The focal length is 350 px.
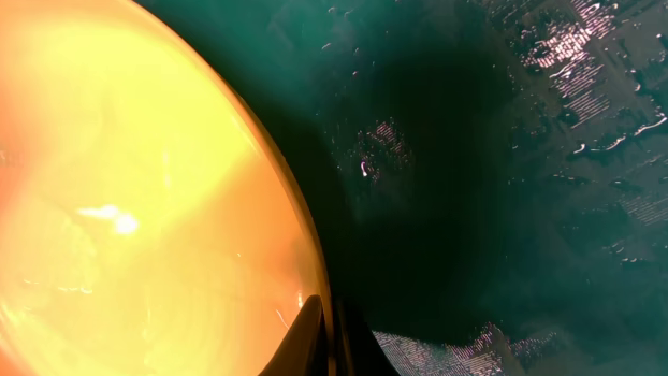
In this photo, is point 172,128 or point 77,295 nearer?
point 172,128

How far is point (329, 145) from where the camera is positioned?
90mm

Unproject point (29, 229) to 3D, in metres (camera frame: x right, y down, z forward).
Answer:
(-0.111, 0.015, 0.124)

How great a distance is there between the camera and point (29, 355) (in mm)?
139

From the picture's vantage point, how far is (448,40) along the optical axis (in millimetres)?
76

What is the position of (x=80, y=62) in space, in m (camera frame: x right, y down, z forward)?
(-0.075, -0.037, 0.101)

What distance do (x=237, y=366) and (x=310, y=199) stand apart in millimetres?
60

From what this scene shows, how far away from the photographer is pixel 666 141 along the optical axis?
69 millimetres

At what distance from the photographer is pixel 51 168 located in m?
0.114

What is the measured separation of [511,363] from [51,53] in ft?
0.516

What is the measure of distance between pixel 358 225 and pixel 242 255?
0.035 meters

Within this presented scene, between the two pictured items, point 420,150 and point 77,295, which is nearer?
point 420,150

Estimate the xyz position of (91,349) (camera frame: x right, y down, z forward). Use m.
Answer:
(-0.089, 0.059, 0.125)

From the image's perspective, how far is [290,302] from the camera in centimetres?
9.8

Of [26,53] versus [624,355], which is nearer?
[624,355]

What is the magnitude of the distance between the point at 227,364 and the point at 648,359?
110mm

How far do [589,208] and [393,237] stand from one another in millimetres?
43

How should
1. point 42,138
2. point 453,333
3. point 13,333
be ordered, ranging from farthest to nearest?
point 13,333, point 42,138, point 453,333

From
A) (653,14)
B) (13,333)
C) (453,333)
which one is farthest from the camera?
(13,333)

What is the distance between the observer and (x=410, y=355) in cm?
9.6

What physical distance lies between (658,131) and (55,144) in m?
0.160

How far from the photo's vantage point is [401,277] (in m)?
0.092

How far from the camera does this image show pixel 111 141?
10.4 centimetres
